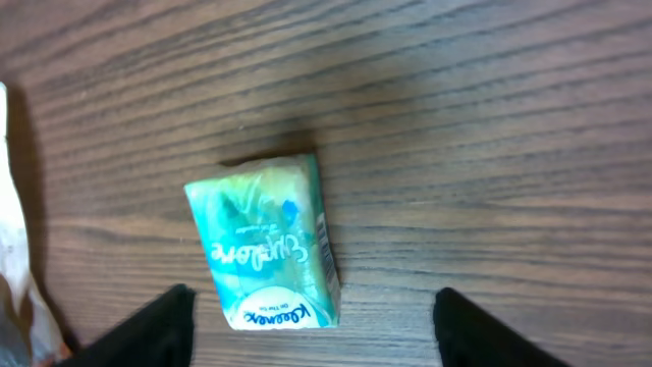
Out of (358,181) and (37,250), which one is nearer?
(358,181)

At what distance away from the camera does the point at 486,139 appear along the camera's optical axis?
13.6cm

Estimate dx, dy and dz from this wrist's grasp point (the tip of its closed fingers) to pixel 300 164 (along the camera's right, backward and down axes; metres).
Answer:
(-0.009, -0.033, -0.042)

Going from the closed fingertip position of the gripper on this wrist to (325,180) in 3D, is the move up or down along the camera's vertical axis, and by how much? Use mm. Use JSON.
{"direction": "up", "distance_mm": 35}

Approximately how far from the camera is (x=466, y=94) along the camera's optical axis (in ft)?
0.435

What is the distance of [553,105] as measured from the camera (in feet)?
0.421

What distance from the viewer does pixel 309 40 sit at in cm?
13.6

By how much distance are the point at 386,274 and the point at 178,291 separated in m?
0.102

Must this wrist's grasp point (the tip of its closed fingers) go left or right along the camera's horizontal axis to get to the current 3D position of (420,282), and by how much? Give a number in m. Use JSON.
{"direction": "right", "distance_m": 0.047}

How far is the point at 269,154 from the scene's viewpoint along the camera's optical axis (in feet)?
0.500

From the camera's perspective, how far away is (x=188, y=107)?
15.2 cm

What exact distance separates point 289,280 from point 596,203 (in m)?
0.131

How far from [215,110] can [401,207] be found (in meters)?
0.096

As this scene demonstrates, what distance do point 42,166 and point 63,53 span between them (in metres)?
0.062

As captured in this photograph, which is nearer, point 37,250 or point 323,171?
point 323,171

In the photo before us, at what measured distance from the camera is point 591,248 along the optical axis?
0.462 ft

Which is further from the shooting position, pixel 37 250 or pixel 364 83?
pixel 37 250

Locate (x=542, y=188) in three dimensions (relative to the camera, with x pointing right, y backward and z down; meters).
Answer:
(0.092, -0.137, 0.003)

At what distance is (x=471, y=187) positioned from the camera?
14.2 centimetres

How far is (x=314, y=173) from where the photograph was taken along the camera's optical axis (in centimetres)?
14.1

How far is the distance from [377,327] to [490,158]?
0.325 ft

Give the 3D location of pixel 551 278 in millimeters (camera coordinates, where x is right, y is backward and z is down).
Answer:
(103, -147, 44)

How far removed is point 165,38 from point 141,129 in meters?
0.045

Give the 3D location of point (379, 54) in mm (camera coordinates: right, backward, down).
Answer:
(23, -134, -52)

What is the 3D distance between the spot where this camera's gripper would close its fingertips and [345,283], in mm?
72
